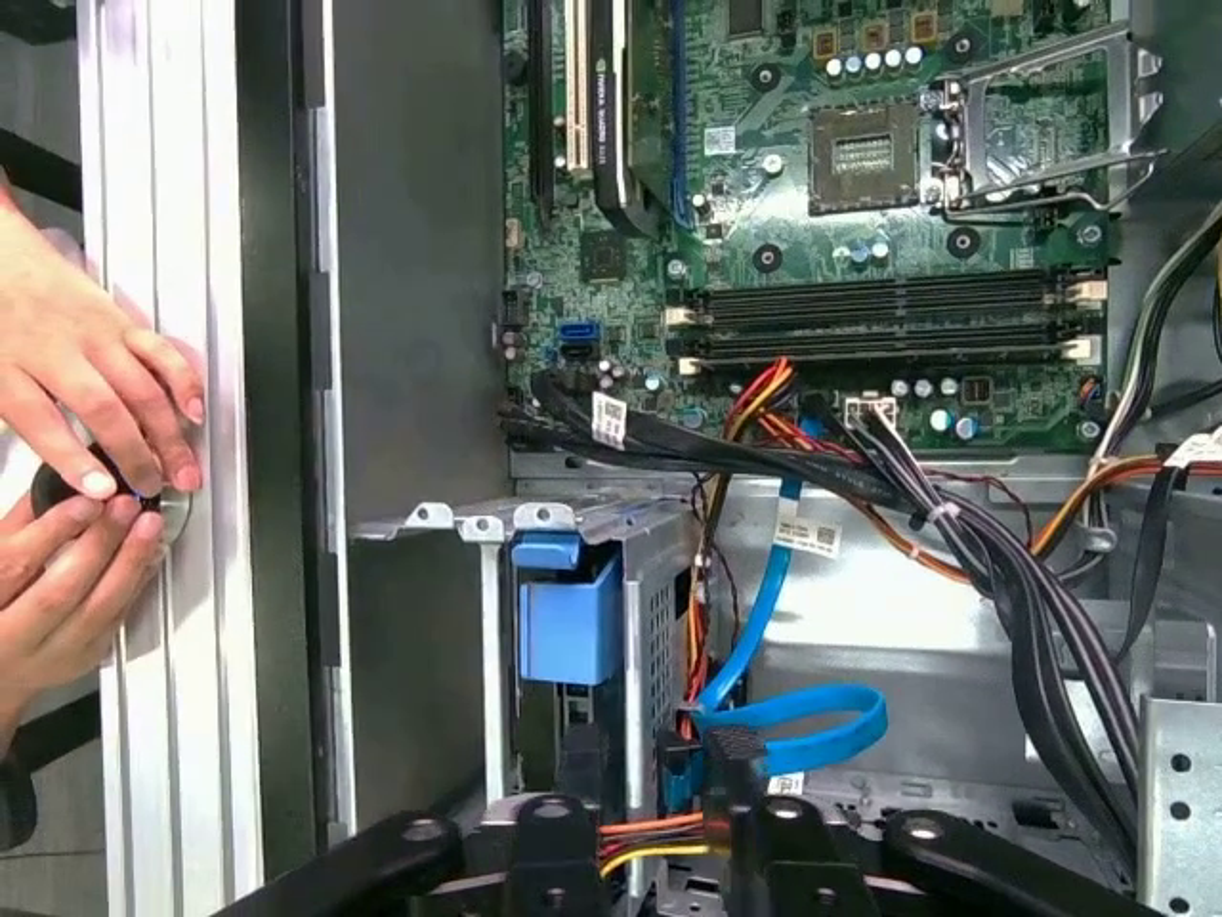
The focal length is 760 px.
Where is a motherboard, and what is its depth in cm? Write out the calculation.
Pixel: (745, 182)
Edges: (506, 225), (1114, 225)
Size in pixels = 1114 - 506 = 608 px
Real size ≈ 24.3 cm
Depth = focal length × real size / size in pixels = 760 × 24.3 / 608 = 30.4 cm
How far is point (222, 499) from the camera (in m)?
0.434
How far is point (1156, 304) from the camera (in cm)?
26.9
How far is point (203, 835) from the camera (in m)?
0.448
